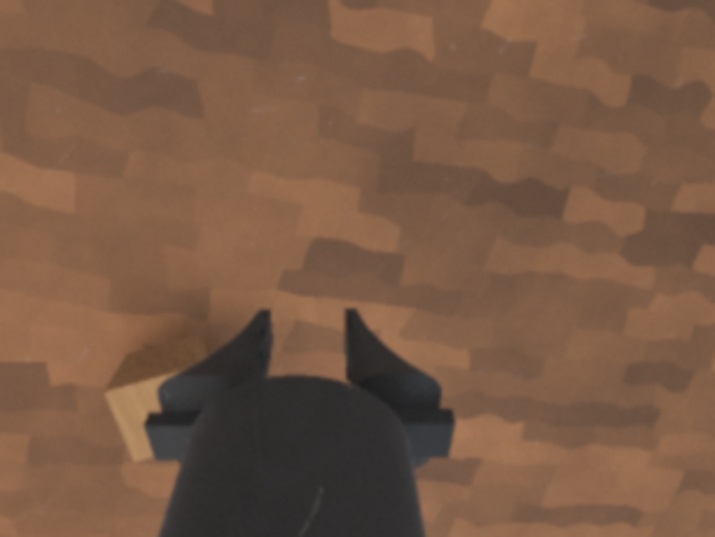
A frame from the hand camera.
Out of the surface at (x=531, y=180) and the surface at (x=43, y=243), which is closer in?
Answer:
the surface at (x=43, y=243)
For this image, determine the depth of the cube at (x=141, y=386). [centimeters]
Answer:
20.4 centimetres
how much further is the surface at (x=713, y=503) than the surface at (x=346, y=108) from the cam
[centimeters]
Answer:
12.9 centimetres
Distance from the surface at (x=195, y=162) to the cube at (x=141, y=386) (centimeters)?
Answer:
10.7 centimetres
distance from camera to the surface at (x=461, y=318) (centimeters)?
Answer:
27.2 centimetres
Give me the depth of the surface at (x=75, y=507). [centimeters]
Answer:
25.5 centimetres
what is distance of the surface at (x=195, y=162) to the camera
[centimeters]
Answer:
22.0 centimetres
